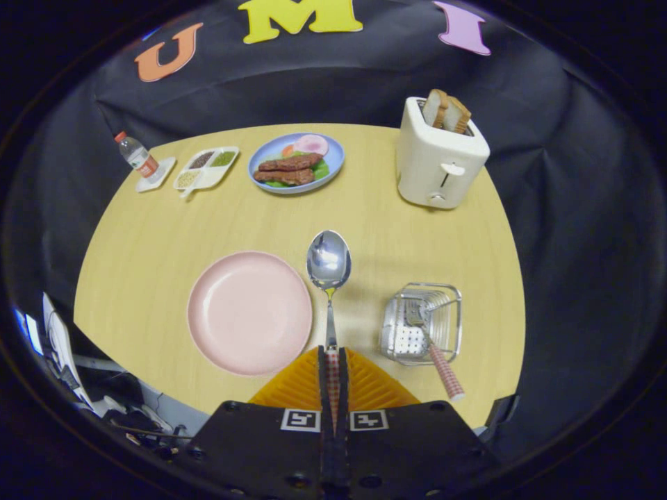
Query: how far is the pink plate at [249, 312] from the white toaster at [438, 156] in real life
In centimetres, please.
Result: 38.2 cm.
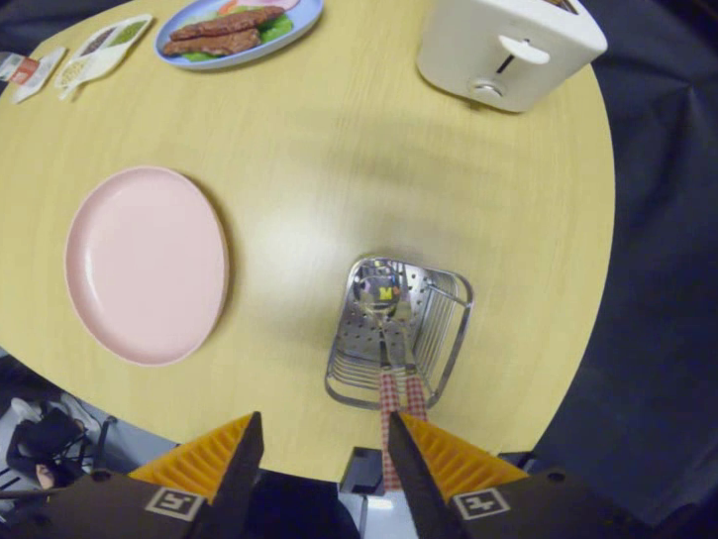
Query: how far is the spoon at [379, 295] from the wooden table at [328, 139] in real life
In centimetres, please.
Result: 17.0 cm.
